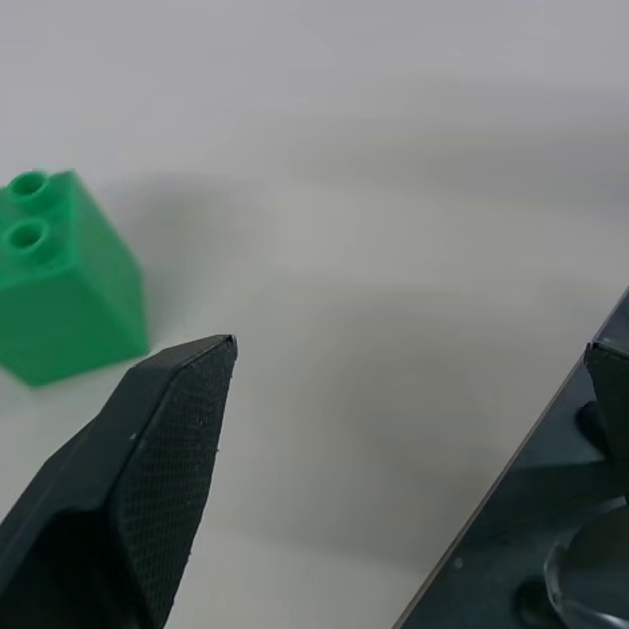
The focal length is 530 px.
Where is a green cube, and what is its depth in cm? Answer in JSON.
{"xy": [38, 279], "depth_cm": 11.7}
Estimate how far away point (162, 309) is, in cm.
15.6
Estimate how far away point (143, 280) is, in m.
0.162
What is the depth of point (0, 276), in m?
0.117
